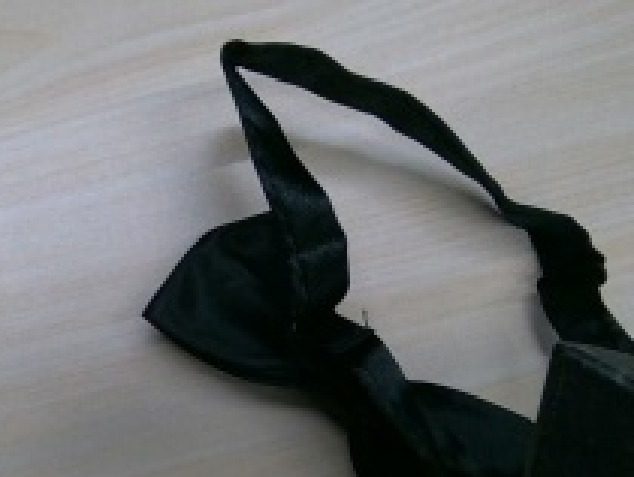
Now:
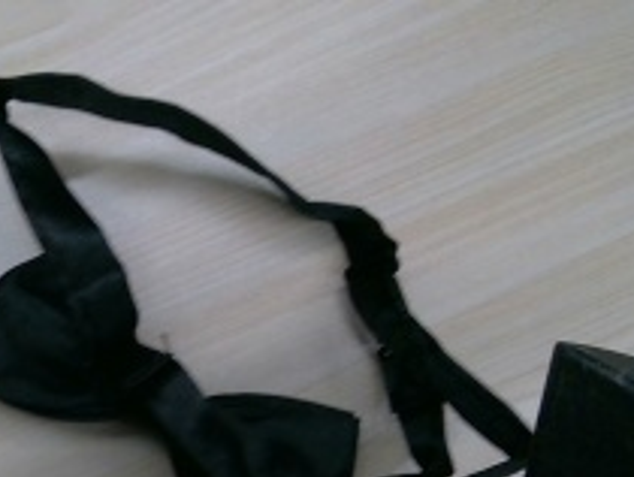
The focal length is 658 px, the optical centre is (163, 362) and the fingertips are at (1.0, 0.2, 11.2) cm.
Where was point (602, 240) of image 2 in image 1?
out of view
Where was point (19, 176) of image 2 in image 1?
[254, 137]
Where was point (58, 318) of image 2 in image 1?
[255, 281]
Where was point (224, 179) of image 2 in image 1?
[423, 174]
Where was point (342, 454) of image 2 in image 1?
[517, 455]
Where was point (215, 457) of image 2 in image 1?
[415, 431]
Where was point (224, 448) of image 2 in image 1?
[419, 426]
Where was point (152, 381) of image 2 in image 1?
[356, 352]
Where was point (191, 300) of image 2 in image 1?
[380, 285]
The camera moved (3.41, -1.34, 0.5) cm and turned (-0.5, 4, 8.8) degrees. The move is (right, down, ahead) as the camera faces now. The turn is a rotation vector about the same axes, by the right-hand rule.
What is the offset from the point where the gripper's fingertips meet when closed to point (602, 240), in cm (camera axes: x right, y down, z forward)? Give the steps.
In image 1: out of view, so can't triangulate
Depth by eye ≈ 18.2 cm
Right of the camera ≈ 12.3 cm
Down from the camera ≈ -3.4 cm
Offset = (right, down, depth) - fingertips = (12.3, -3.4, 18.2) - (1.0, 0.2, 11.2) = (11.3, -3.6, 7.0) cm
Would the fingertips close on that exact spot? no
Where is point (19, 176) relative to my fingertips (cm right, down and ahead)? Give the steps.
In image 1: (254, 137)
Lens distortion: small
With the camera's turn undone = (254, 137) rotated by (0.5, -4, -8.8) degrees = (172, 124)
Parallax in x = 172 - 19 = 153 px
Pixels from centre = 172 - 163 = 9 px
Depth = (focal length * move right - pixels from centre * move ahead) / parallax = (658 * 3.41 - 9 * 0.5) / 153 = (2243.78 - 4.5) / 153 = 2239.28 / 153 = 14.6 cm
Right of the camera = (x - centre x) * depth / focal length = (19 - 163) * 14.6 / 658 = -3.2 cm
Down from the camera = (y - centre y) * depth / focal length = (176 - 362) * 14.6 / 658 = -4.1 cm
Offset = (right, down, depth) - fingertips = (-3.2, -4.1, 14.6) - (1.0, 0.2, 11.2) = (-4.2, -4.3, 3.4) cm
Would the fingertips close on that exact spot? no
